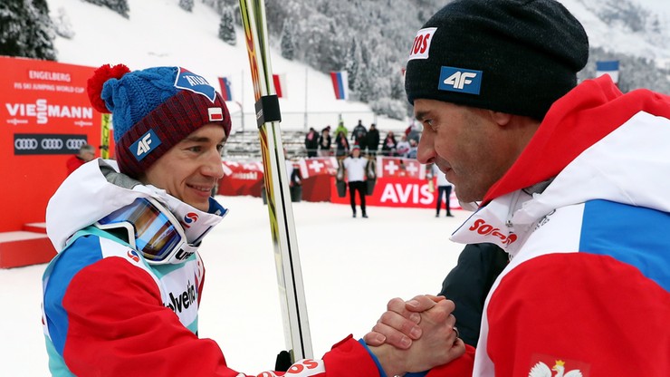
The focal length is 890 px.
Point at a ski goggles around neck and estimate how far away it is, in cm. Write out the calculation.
Position in the image: (149, 231)
Edges: (112, 212), (192, 254)
Apparent span = √((192 − 112)² + (254 − 212)²) = 90 px
Real span ≈ 17.2 cm
Depth = focal length × real span / apparent span = 890 × 17.2 / 90 = 170.1 cm
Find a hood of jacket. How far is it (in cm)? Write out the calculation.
Position in the image: (111, 197)
Edges: (50, 200), (225, 209)
Apparent span = √((225 − 50)² + (209 − 200)²) = 175 px
Real span ≈ 33.1 cm
Depth = focal length × real span / apparent span = 890 × 33.1 / 175 = 168.3 cm
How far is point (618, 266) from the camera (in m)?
1.103
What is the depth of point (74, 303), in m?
1.486
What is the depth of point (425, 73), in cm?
142.0
